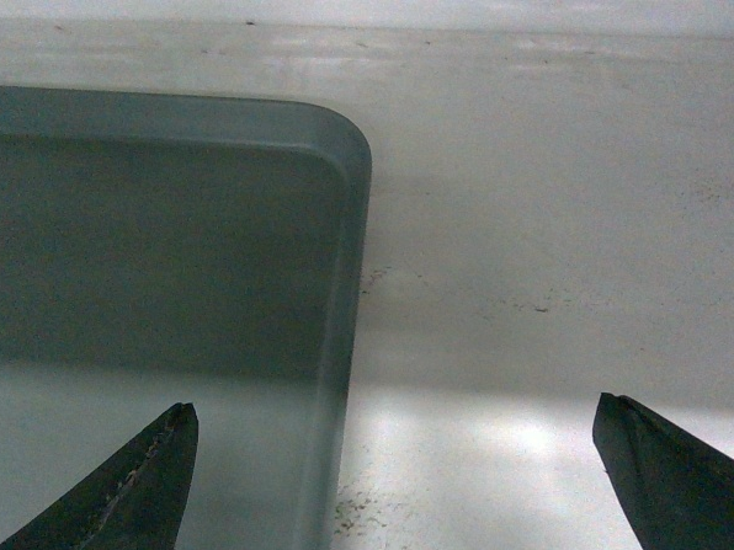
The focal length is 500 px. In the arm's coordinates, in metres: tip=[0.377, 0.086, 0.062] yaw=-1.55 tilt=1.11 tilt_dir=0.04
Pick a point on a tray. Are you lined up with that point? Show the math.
Tray: pixel (132, 246)
Where the gripper would land if it went straight down: (389, 469)
Gap right in the image ≈ -0.090 m
Gap up in the image ≈ 0.078 m
Image right, in the arm's axes = (cos(yaw), sin(yaw)) = (cos(-1.55), sin(-1.55)) = (0.021, -1.000)
Image up, in the arm's axes = (-sin(yaw), cos(yaw)) = (1.000, 0.021)
Move = gap right · image right + gap up · image up = -0.090 · (0.021, -1.000) + 0.078 · (1.000, 0.021) = (0.076, 0.092) m
Goal = tip + move = (0.377, 0.086) + (0.076, 0.092) = (0.453, 0.178) m
Length of the move = √(0.076² + 0.092²) = 0.119 m
Lined up (within 0.02 m)? 0.119 ≥ 0.02, so no
